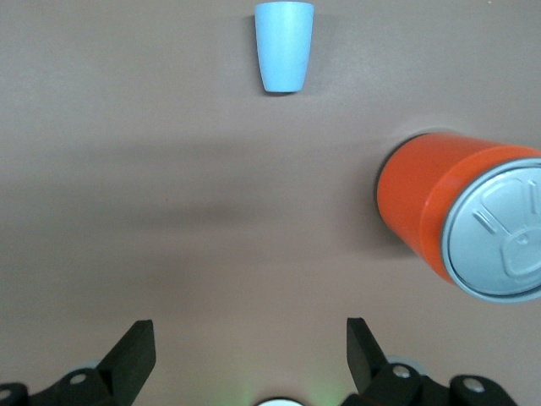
**Question:** Must the end effector translate rightward to align with the cup at <282, 21>?
**Answer:** yes

**Question:** Relative to the claw's center line in the wrist camera, how far up or down is the grey lid at <491, 237> in m? Count up as positive.
**Answer:** 0.004

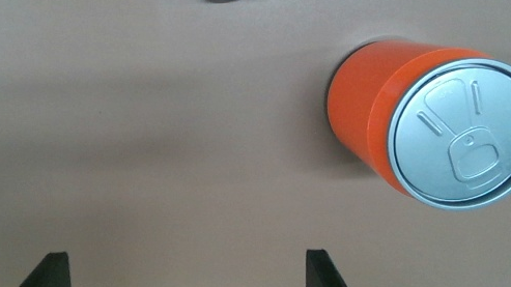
**Question:** Must the end effector translate rightward to align with the grey lid at <464, 137>?
**Answer:** yes

**Question:** Relative to the claw's center line in the wrist camera, how far up or down is the grey lid at <464, 137> in m? Count up as positive.
**Answer:** 0.003

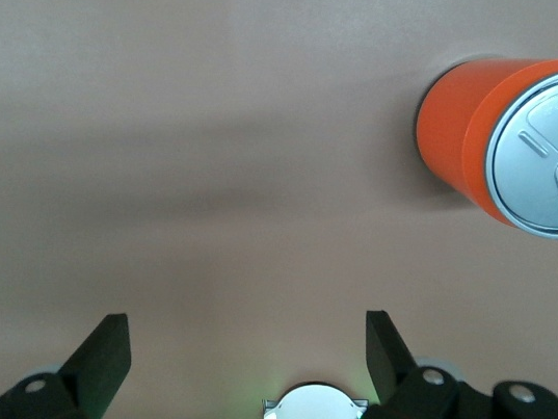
**Question:** Must the end effector translate rightward to align with the grey lid at <546, 151>?
**Answer:** yes

**Question:** Relative to the claw's center line in the wrist camera, how far up or down is the grey lid at <546, 151> in m? Use signs: + is up.
**Answer:** 0.054

